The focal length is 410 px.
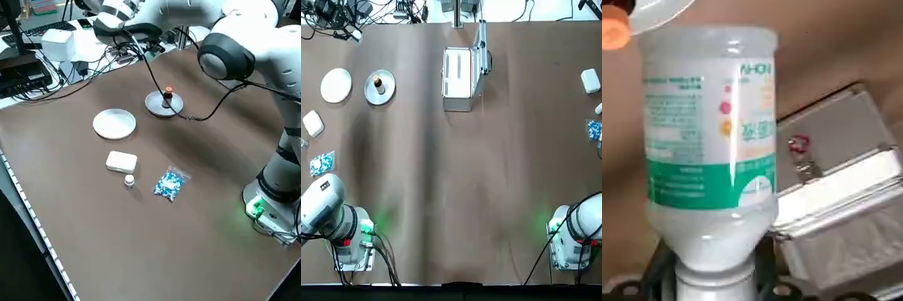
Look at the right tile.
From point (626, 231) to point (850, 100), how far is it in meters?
0.57

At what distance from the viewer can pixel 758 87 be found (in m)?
0.12

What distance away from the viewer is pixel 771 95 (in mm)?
131

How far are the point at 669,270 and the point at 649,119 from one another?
4.7 centimetres

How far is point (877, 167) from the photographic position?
2.073ft

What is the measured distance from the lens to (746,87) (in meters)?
0.12

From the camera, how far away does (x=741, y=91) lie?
12.0 centimetres

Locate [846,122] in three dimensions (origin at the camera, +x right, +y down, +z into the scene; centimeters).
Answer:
(13.6, -4.2, 59.3)

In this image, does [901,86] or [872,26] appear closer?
[872,26]

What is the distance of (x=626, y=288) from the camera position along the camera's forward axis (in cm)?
11.0

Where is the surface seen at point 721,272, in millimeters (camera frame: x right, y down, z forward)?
(-10, 40, 136)

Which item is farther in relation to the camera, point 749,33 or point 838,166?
point 838,166

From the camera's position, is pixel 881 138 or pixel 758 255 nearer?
pixel 758 255

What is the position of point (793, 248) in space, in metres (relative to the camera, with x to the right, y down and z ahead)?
(0.075, 0.178, 0.763)

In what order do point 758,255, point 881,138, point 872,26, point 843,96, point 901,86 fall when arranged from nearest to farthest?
point 758,255, point 872,26, point 881,138, point 843,96, point 901,86

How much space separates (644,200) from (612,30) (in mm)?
554

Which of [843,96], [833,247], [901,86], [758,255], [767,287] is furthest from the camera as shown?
[833,247]

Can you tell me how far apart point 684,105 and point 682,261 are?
0.05m

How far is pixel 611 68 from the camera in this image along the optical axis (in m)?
0.45

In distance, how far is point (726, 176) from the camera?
122mm

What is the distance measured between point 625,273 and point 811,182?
0.82 m

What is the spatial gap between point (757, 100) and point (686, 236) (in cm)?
4.7

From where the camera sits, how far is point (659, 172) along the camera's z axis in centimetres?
12.6
